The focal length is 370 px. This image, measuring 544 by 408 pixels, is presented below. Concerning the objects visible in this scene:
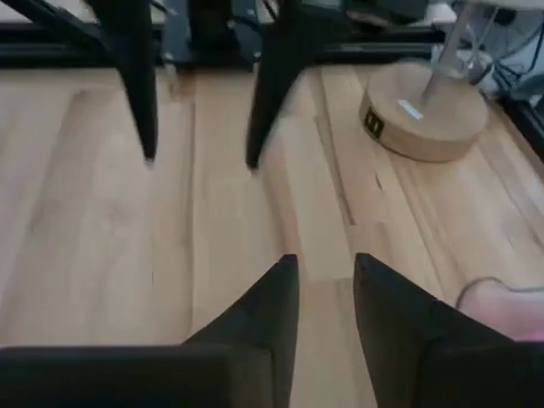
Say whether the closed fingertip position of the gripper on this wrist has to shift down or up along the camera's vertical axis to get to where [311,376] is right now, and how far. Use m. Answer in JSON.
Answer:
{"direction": "down", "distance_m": 0.104}

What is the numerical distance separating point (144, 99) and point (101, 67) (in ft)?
1.19

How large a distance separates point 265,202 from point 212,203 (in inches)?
1.96

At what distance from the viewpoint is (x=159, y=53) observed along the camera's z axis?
46.1cm

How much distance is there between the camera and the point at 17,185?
0.35 m

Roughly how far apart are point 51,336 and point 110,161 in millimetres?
171

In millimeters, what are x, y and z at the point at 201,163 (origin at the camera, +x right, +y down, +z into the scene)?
(-71, -41, 377)

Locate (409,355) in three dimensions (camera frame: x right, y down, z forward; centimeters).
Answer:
(2.5, 2.8, 6.6)

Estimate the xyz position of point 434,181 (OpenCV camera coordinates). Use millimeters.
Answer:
(171, -23, 377)

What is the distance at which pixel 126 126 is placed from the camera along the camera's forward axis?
0.41 meters

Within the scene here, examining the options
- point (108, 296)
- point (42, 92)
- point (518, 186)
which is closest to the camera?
point (108, 296)

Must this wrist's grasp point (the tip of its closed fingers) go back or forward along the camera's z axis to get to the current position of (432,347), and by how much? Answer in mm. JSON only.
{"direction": "back", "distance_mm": 51}

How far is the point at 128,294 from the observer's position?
0.29 m

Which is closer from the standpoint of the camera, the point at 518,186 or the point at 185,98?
the point at 518,186

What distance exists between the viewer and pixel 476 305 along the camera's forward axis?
296mm

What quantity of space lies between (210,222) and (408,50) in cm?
37.2

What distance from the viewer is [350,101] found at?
0.45 m

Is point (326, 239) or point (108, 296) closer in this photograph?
point (108, 296)

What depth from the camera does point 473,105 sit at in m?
0.40

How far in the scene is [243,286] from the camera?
0.30 m

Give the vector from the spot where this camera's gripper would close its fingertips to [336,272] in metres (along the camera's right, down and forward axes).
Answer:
(0.037, 0.039, 0.201)

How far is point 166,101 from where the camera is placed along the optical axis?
432mm

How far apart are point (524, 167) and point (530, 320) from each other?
0.19 meters

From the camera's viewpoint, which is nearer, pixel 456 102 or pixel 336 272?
pixel 336 272

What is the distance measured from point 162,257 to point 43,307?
9.1cm

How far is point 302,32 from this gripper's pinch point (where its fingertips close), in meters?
0.10

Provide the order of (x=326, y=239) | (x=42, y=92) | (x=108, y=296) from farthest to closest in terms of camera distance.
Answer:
1. (x=42, y=92)
2. (x=326, y=239)
3. (x=108, y=296)
